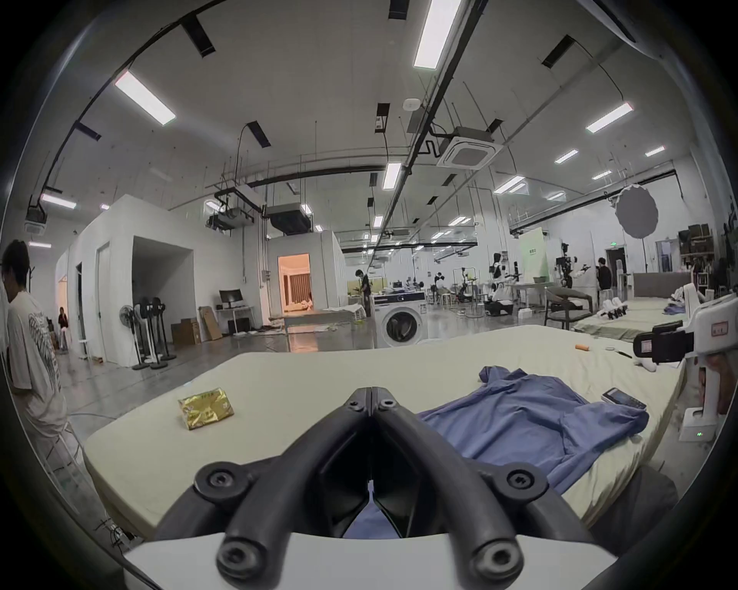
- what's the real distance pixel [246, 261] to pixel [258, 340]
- ~10.0 ft.
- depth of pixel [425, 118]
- ~9.3 ft.
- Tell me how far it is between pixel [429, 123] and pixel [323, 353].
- ~12.8 ft.
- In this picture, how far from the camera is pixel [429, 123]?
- ~9.5 ft.
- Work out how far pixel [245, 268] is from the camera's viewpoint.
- ~20.7 ft.
